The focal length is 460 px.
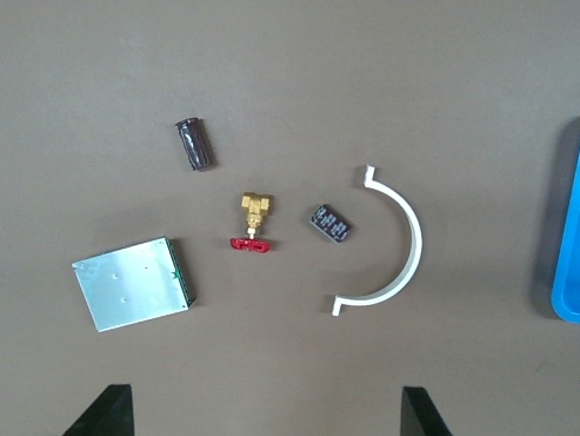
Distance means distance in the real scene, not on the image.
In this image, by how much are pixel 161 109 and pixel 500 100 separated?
0.423m

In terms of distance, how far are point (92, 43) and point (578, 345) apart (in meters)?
0.750

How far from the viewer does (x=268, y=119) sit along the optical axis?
581 mm

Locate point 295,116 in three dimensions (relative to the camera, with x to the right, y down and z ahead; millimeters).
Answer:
(7, -127, 579)

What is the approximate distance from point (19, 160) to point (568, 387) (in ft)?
2.646

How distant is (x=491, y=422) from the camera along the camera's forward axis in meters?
0.628

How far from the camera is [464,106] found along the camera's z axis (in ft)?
1.859

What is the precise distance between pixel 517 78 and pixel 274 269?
38.5 centimetres

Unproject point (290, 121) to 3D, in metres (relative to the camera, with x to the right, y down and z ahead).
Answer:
(0.000, -0.120, 0.580)

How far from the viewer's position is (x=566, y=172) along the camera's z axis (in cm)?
57.2

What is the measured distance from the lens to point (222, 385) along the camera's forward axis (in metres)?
0.640

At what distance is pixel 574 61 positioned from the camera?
1.811 ft

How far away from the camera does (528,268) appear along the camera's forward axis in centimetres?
59.2

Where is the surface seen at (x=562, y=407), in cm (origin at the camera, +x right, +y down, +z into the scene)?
(38.4, 26.5, 61.9)

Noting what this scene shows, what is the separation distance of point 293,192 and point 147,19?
27.8 cm

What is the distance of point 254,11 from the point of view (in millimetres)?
562

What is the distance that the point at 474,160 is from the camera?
1.889 feet

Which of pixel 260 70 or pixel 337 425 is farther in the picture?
pixel 337 425

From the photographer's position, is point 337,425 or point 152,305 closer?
point 152,305

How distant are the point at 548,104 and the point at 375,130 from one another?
0.702 ft

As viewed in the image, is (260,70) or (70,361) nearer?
(260,70)
